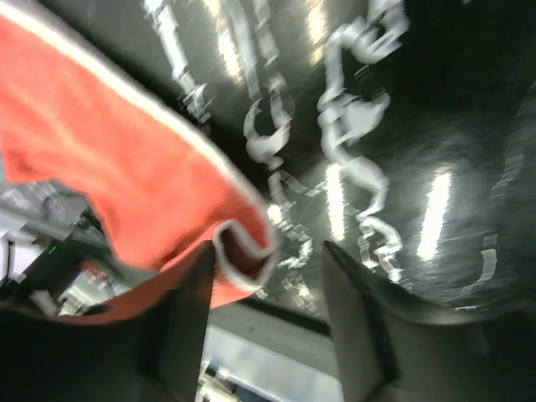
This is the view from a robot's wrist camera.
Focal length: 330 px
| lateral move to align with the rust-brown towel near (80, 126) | left: 10.8 cm |
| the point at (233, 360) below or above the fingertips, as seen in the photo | below |
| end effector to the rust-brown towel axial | 7.5 cm |
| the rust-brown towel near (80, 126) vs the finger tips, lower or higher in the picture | higher |
